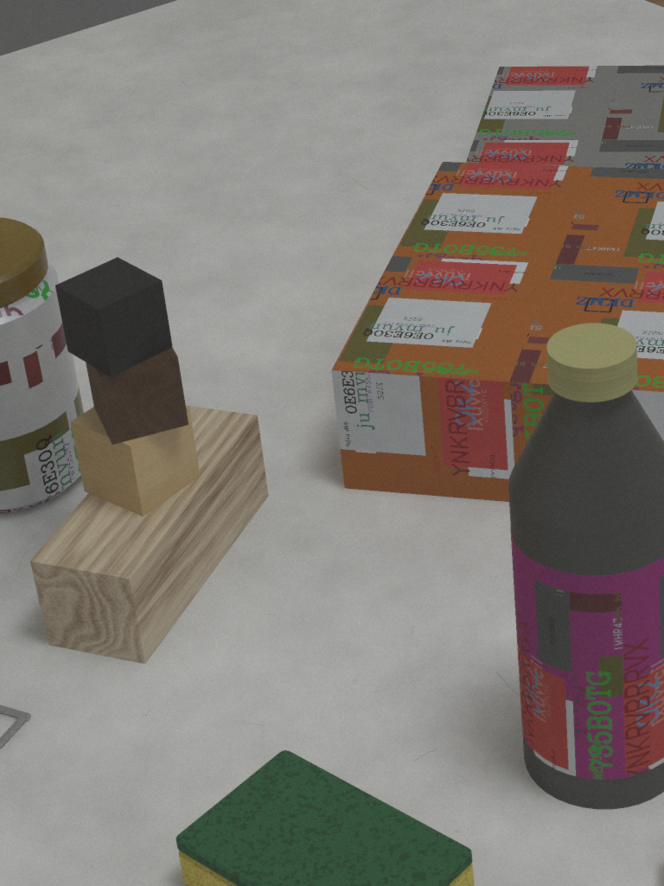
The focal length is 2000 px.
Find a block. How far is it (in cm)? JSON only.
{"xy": [134, 464], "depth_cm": 84.0}
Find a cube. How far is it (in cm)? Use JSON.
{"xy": [140, 398], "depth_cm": 83.0}
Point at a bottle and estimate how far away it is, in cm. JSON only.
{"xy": [591, 578], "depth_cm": 68.5}
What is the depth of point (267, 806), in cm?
72.7
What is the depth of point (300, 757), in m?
0.747
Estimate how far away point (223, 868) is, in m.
0.704
